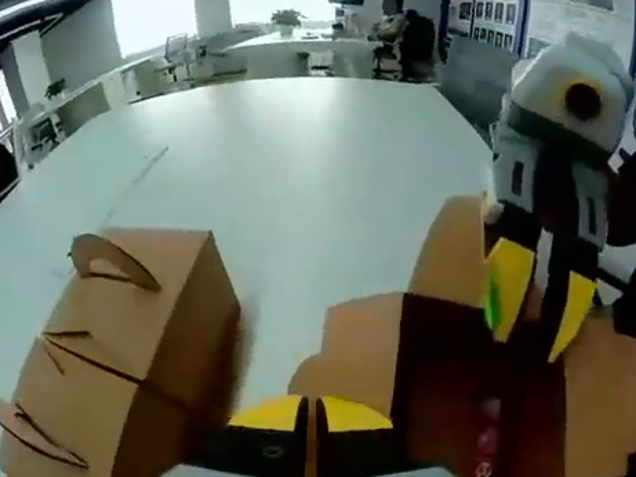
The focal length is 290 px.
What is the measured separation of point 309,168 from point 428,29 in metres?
3.68

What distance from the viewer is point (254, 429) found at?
3.01 inches

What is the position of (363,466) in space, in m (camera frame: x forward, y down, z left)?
(0.059, 0.060, -0.013)

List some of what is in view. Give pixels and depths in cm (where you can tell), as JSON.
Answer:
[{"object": "white table", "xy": [297, 173], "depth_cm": 36.5}, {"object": "brown paper box", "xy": [449, 372]}]

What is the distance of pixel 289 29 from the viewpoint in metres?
2.34

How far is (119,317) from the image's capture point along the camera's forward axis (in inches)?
4.76

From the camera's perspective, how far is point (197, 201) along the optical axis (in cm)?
32.9

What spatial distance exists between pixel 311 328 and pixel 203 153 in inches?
13.49

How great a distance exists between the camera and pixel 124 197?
0.35 metres

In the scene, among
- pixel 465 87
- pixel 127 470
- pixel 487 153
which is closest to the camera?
pixel 127 470

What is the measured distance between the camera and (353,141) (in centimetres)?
43.3

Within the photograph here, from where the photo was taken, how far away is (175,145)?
1.510 feet

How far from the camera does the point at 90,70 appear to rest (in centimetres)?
309.0

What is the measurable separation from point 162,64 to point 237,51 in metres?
2.05

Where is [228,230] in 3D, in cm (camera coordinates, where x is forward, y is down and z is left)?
(29.0, -0.9, 9.2)

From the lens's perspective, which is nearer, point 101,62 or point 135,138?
point 135,138

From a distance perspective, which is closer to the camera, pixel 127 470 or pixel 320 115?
pixel 127 470

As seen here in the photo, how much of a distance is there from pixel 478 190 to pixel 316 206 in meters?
0.22
